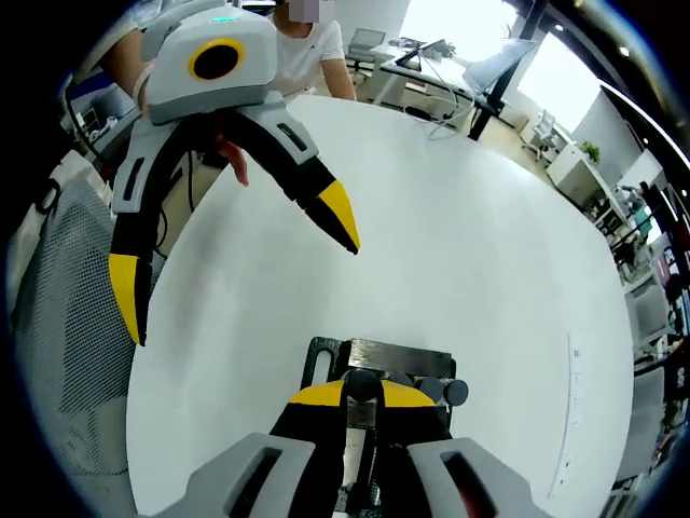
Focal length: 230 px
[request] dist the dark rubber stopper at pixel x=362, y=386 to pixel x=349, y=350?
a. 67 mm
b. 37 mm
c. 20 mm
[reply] b
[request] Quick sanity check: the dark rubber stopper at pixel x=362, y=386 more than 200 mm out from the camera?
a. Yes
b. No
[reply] b
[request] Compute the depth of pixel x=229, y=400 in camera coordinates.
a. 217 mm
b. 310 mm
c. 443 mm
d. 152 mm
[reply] d
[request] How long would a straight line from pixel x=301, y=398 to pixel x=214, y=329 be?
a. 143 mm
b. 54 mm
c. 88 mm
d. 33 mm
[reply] a
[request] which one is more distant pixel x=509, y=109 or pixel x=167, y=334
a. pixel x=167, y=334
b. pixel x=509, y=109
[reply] b
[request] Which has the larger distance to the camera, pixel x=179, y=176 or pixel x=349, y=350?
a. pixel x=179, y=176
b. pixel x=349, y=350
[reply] a
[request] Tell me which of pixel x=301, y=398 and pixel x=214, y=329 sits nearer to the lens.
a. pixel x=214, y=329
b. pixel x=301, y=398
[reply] b
